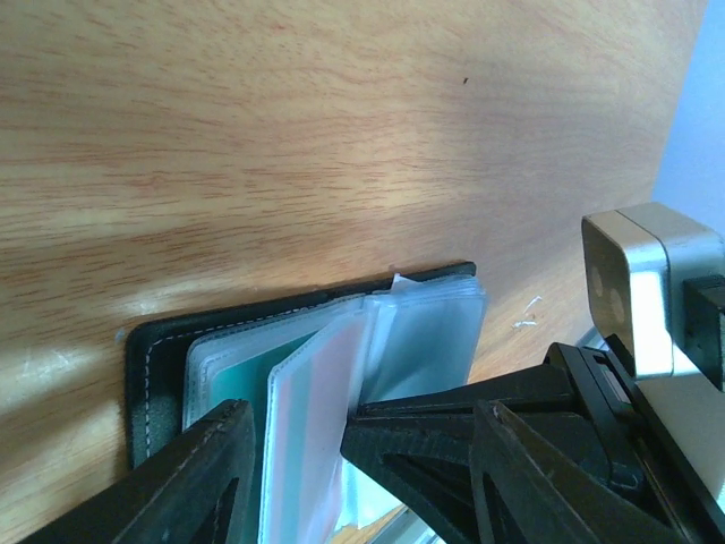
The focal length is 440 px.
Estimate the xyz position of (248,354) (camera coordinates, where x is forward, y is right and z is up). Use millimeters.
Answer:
(108, -27, -21)

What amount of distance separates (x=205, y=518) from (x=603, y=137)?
0.348 metres

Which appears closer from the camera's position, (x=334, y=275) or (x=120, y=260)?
(x=120, y=260)

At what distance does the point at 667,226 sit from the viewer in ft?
0.388

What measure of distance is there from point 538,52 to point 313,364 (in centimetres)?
18.1

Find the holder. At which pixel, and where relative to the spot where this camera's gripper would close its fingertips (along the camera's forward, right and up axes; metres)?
(153, 362), offset (0.002, -0.046, 0.013)

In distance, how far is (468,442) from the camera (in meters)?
0.135

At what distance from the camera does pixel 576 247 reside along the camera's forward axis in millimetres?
345

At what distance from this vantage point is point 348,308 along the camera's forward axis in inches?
5.47

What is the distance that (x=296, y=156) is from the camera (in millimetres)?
116

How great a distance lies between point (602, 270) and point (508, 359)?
174mm

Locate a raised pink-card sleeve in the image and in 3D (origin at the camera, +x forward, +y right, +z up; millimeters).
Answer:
(312, 419), at (127, -13, -43)

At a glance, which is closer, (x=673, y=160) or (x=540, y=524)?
(x=540, y=524)

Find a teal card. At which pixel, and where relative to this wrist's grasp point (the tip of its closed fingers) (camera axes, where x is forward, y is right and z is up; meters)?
(244, 379), offset (0.012, -0.028, 0.007)

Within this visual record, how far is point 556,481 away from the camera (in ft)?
0.203

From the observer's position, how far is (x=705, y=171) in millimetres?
535

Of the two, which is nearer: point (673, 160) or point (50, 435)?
point (50, 435)

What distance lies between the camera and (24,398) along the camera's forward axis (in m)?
0.083

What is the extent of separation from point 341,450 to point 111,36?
5.28 inches

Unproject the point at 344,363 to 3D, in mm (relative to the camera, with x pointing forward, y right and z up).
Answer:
(139, -4, -30)
